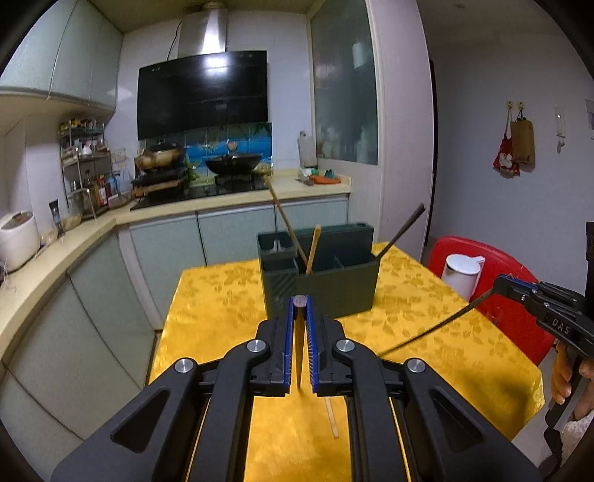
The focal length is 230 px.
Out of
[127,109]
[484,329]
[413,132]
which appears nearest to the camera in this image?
[484,329]

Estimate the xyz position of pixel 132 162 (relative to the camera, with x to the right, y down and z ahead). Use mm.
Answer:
(-1099, -563, 1172)

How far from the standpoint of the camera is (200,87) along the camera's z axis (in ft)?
3.42

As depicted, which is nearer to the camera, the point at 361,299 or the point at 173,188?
the point at 361,299

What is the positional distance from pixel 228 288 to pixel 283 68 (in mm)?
1508

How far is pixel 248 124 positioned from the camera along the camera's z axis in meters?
1.34

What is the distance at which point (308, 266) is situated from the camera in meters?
0.35

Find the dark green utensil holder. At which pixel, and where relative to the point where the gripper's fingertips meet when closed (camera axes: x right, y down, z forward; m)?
(334, 286), offset (0.065, 0.032, 0.250)

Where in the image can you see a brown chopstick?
[299, 334]

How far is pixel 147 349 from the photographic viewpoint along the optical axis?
3.160 feet

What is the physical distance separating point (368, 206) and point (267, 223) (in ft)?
1.55

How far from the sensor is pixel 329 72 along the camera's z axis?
1.05m

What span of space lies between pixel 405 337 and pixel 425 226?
836 millimetres

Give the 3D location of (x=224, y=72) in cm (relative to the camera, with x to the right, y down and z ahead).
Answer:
(-43.3, -105.6, 103.8)

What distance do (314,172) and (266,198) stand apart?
0.56 meters

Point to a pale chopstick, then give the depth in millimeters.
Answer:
(331,417), 233 millimeters

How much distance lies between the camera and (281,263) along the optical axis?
0.34m

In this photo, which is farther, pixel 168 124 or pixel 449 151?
pixel 449 151

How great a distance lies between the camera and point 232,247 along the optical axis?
3.498 ft

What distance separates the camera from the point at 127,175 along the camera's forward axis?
113.8cm
